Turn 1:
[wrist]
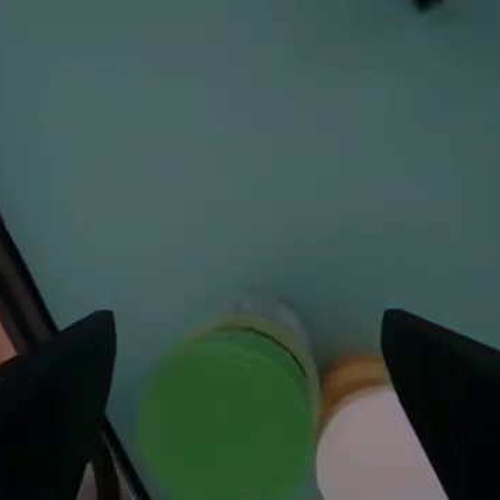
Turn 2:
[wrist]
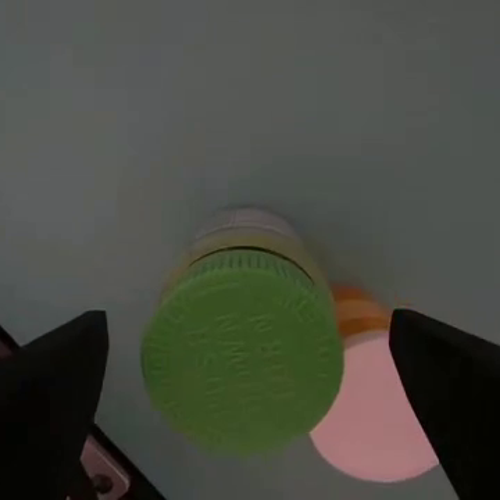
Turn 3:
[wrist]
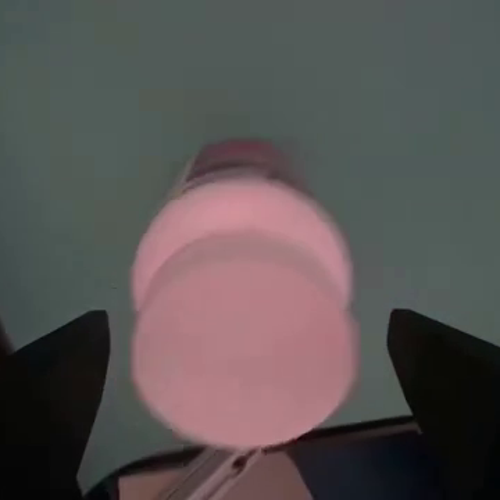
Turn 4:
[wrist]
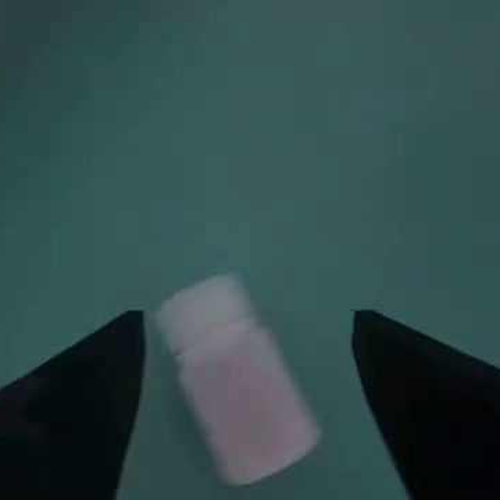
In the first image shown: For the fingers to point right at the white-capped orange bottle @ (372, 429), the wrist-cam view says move down.
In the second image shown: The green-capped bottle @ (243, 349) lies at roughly 4 inches from the camera.
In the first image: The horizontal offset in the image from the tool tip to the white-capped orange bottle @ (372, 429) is 2 inches to the right.
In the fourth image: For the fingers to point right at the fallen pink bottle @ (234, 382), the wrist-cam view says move down.
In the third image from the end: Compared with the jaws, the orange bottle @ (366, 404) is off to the right.
